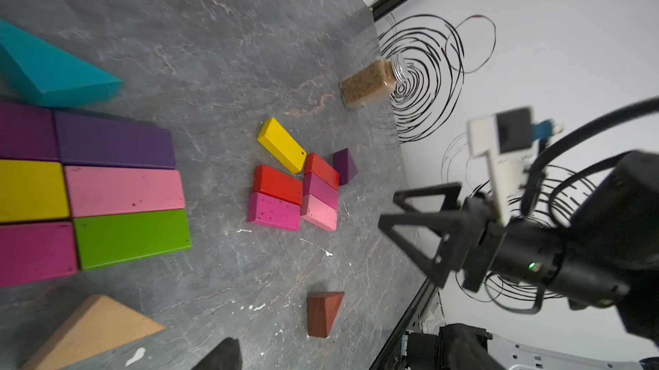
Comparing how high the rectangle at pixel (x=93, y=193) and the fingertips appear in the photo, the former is higher.
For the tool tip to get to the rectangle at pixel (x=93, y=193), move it 15 centimeters to the left, 3 centimeters up and 8 centimeters forward.
